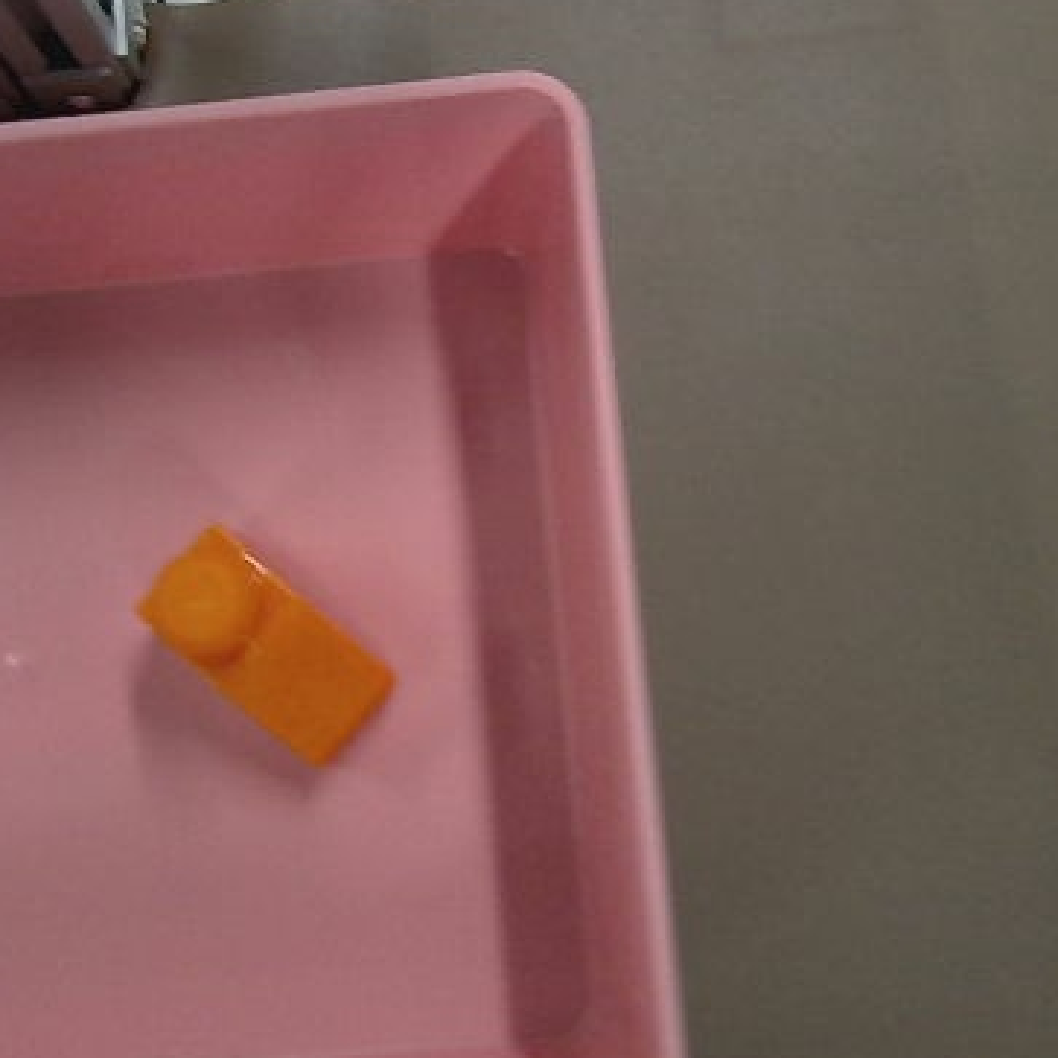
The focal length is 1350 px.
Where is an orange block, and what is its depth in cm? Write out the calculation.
Location: (220, 607)
Edges: (225, 692), (304, 598)
Apparent size = sqrt((304 - 225)^2 + (692 - 598)^2) = 123 px
Real size ≈ 3.1 cm
Depth = focal length * real size / apparent size = 1350 * 3.1 / 123 = 34.0 cm
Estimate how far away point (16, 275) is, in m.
0.388
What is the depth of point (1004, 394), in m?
0.388
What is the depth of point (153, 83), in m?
0.412
